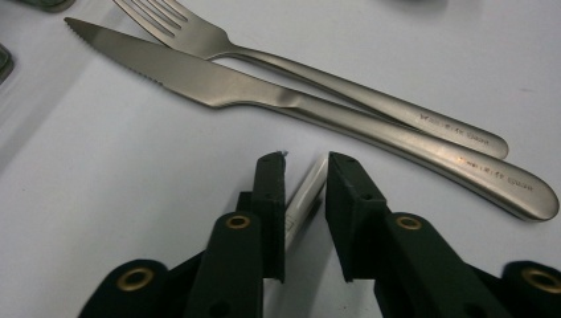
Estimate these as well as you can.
**From this vantage point, how far off is the slim pale chopstick seen at column 304, row 194? In inches, please. Format: JSON**
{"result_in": 4.5}

**From this vantage point, how far off is the point at column 379, row 281? In inches, please. Format: JSON**
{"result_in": 2.7}

**From this vantage point, how far off is the point at column 349, row 125? In inches, please. Format: JSON**
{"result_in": 4.7}

**From this vantage point, how far off is the point at column 488, row 158? In inches, please. Format: JSON**
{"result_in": 4.5}

**From this vantage point, how far off is the fork seen at column 314, row 73? In inches, please. Format: JSON**
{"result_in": 5.2}

**From this vantage point, how far off is the point at column 544, row 143? In inches, please. Format: JSON**
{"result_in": 4.9}

**Estimate depth: the point at column 299, row 171. In inches, please. Format: JSON**
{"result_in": 4.6}

**What's the depth to the point at column 384, row 194? In inches, please. Format: JSON**
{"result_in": 4.5}

